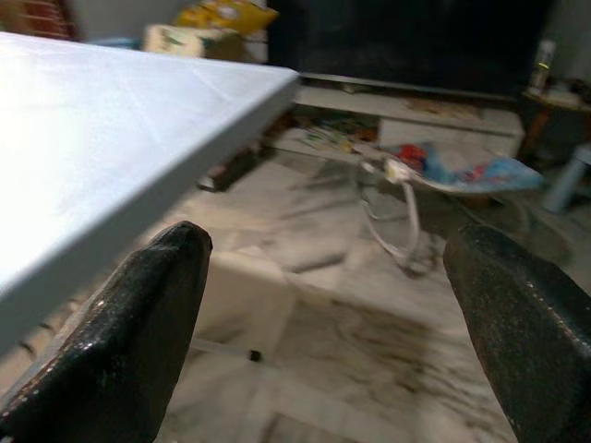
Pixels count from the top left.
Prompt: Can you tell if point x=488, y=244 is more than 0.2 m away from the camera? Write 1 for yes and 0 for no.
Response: 0

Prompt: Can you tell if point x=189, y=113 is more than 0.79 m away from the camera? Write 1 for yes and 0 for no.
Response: 0

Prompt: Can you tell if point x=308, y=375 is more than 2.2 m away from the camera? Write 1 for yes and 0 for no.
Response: 0

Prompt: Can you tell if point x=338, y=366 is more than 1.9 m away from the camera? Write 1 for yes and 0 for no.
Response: 0

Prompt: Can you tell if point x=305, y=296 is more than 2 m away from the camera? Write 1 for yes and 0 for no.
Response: 0

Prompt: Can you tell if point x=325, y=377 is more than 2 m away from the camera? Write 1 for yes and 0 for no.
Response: 0

